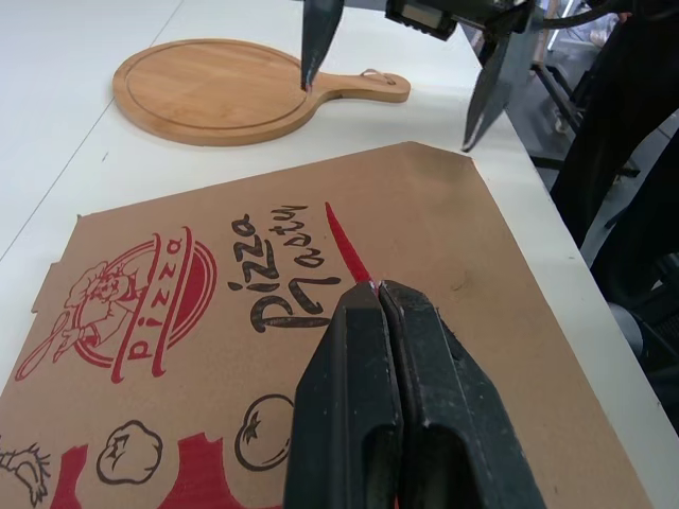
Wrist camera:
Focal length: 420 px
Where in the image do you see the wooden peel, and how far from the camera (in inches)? (213, 95), 15.2 inches
